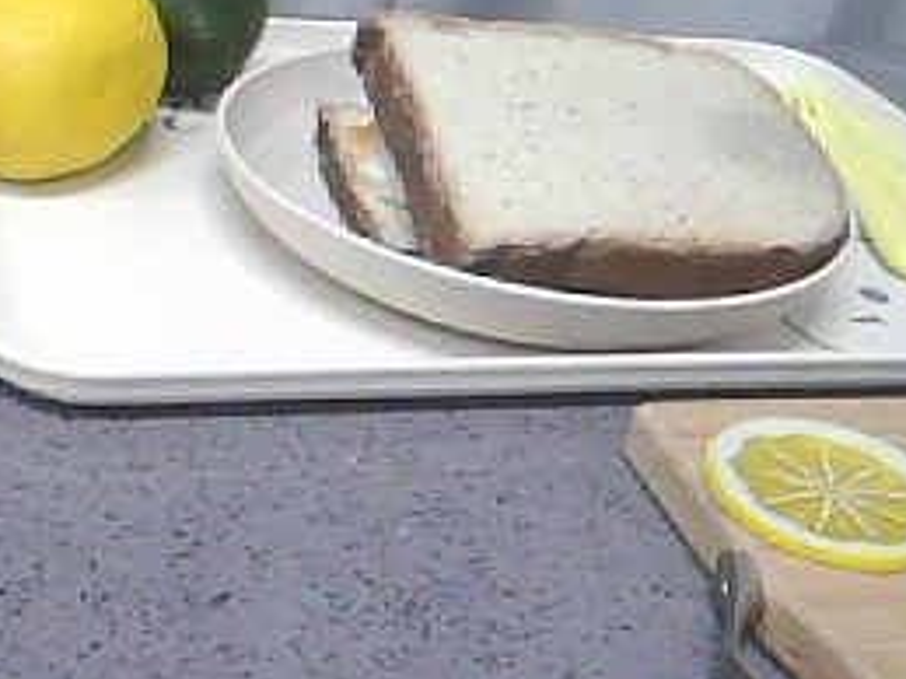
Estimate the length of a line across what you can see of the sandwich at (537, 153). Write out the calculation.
Actual span: about 16.3 cm
Edges: (316, 126), (844, 192)
Apparent span = sqrt((844 - 316)^2 + (192 - 126)^2) = 532 px
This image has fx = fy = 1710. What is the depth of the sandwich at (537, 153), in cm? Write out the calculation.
Distance = focal length * actual span / apparent span = 1710 * 16.3 / 532 = 52.4 cm
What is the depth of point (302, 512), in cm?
39.9
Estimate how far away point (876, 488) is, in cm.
40.5
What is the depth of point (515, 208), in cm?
46.6
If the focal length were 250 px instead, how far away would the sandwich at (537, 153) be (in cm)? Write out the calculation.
Distance = focal length * actual span / apparent span = 250 * 16.3 / 532 = 7.7 cm
